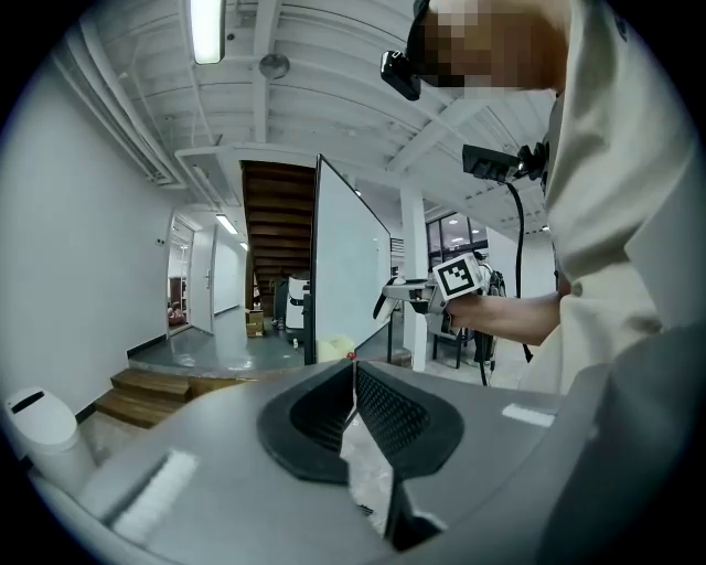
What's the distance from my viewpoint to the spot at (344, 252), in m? 0.78 m
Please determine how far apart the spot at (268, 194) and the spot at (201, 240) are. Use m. 1.82 m
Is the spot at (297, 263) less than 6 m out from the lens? yes
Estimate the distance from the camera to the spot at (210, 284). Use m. 2.43 m
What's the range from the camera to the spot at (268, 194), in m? 2.20 m
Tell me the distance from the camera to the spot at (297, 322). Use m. 2.51 m
